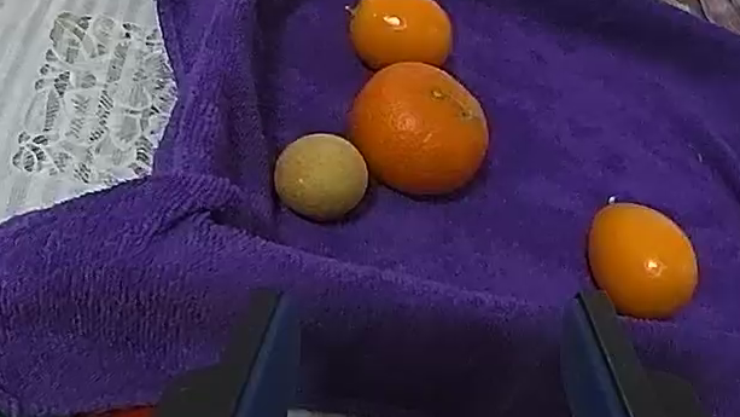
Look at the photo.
width of the yellowish fruit at pixel [318, 173]	2.5 cm
